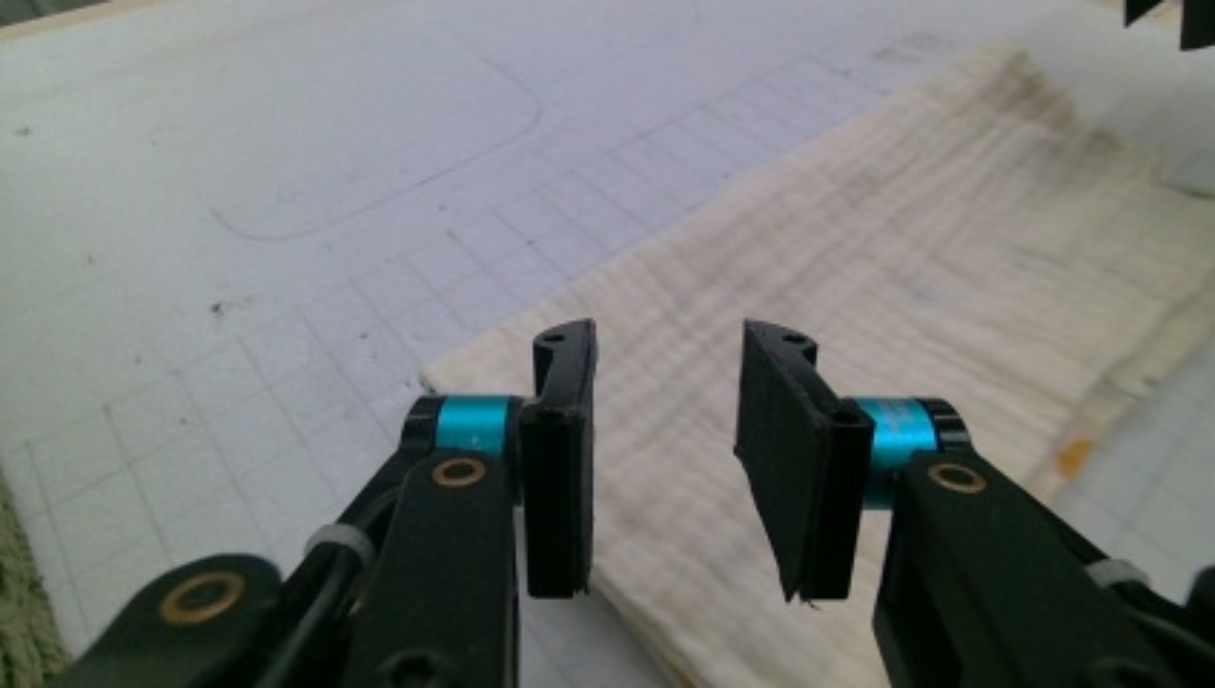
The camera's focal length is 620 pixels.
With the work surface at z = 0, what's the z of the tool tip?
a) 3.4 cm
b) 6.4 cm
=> b)
